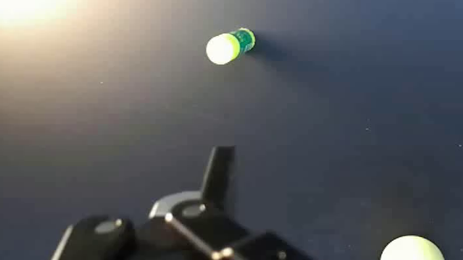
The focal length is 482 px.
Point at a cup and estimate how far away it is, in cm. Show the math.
Position in the image: (404, 250)
Endpoints: (381, 252), (442, 252)
Size in pixels = 442 - 381 = 61 px
Real size ≈ 8.0 cm
Depth = focal length × real size / size in pixels = 482 × 8.0 / 61 = 63.2 cm
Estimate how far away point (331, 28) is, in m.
0.62
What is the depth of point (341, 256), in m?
0.70
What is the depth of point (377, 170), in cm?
66.1
